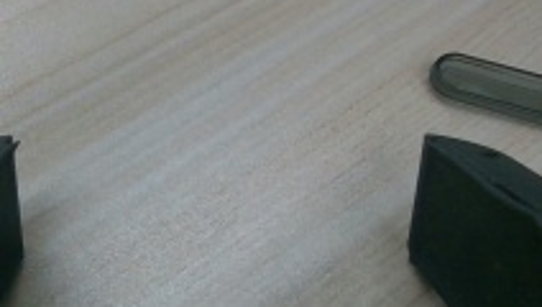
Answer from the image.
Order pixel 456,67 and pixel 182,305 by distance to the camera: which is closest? pixel 182,305
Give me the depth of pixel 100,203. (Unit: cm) 10.7
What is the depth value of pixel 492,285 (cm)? 8.0
